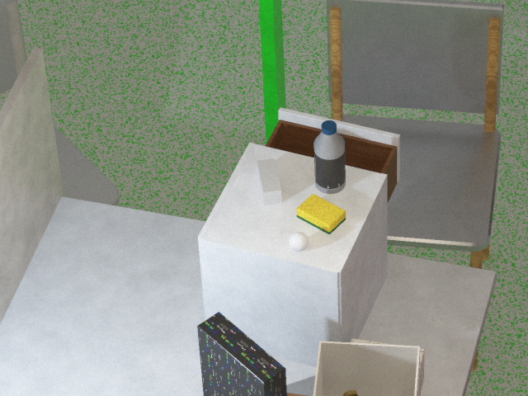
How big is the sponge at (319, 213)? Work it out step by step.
Real span ≈ 8.7 cm
Opposite edges: (302, 204), (339, 224)
Span in pixels = √((339 − 302)² + (224 − 204)²) = 42 px
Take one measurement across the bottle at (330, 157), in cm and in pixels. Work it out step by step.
Real span ≈ 6.0 cm
Opposite edges: (314, 157), (344, 157)
Span in pixels = 344 − 314 = 30 px
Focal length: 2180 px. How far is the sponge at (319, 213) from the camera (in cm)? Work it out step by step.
Depth = focal length × real span / span in pixels = 2180 × 8.7 / 42 = 451.6 cm
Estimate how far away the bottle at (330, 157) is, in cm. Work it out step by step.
Depth = focal length × real span / span in pixels = 2180 × 6.0 / 30 = 436.0 cm
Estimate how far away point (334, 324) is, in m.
4.406
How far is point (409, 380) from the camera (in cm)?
439.9
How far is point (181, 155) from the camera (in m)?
6.050
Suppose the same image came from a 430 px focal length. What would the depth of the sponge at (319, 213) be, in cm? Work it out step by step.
Depth = focal length × real span / span in pixels = 430 × 8.7 / 42 = 89.1 cm
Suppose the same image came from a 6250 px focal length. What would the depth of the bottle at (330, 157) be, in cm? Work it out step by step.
Depth = focal length × real span / span in pixels = 6250 × 6.0 / 30 = 1250.0 cm
